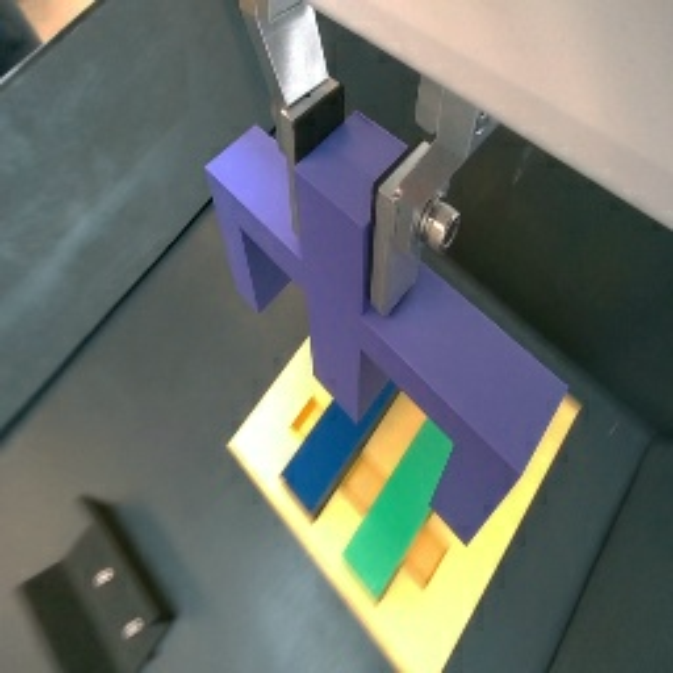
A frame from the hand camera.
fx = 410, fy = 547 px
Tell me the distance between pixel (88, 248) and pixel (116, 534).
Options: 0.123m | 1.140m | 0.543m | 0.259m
0.259m
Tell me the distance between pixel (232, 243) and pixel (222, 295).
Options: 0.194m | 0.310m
0.310m
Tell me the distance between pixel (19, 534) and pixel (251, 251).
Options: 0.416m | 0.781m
0.416m
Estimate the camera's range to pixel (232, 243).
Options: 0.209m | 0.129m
0.209m
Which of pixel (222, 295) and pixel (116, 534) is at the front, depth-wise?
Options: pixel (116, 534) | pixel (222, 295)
pixel (116, 534)
